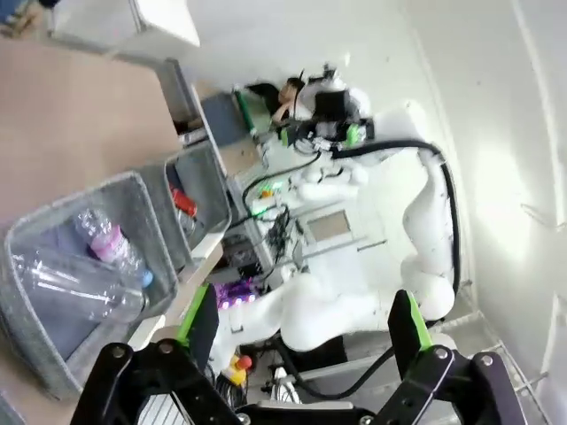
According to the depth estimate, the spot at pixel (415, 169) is 3.37 m from the camera.
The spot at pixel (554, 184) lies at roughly 1.77 m from the camera.
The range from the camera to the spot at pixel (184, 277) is 0.63 m.
